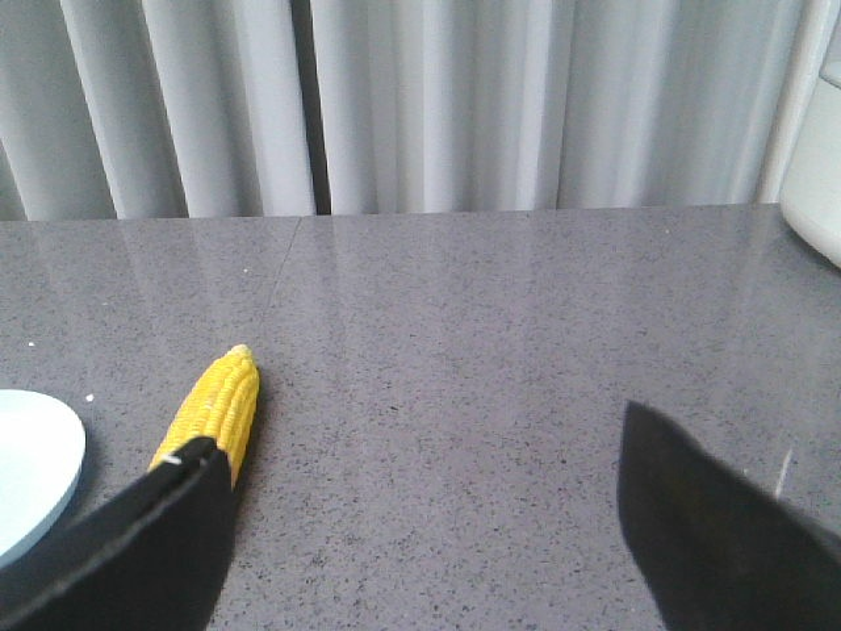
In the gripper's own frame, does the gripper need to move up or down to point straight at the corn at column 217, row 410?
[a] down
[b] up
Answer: a
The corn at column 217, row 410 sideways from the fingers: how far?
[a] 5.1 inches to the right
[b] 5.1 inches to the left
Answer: b
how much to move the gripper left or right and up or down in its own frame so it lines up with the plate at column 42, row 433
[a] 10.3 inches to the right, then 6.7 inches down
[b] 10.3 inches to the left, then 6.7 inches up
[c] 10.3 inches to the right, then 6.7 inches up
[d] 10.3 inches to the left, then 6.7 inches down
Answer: d
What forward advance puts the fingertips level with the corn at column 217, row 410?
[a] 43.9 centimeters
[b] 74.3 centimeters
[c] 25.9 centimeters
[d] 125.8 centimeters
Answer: c
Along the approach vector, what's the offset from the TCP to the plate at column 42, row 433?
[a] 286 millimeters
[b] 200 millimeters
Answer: a
